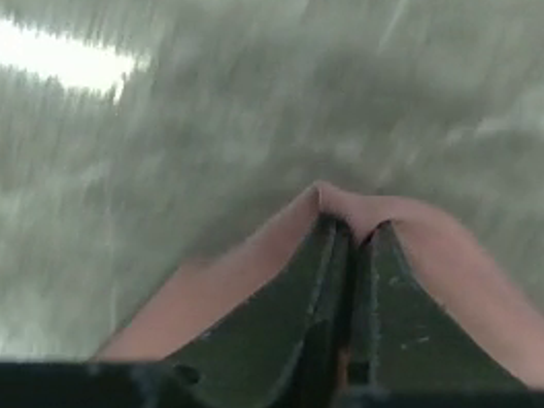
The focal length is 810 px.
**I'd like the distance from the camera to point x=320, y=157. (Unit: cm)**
Close to 25.3 cm.

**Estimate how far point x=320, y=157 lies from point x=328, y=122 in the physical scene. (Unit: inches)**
approx 0.4 in

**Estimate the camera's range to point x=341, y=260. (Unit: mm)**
The camera is 119 mm from point x=341, y=260.

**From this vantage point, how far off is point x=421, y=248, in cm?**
26.1 cm or so.

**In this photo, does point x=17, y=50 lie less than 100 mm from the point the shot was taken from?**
Nope

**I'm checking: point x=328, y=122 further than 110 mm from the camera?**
Yep

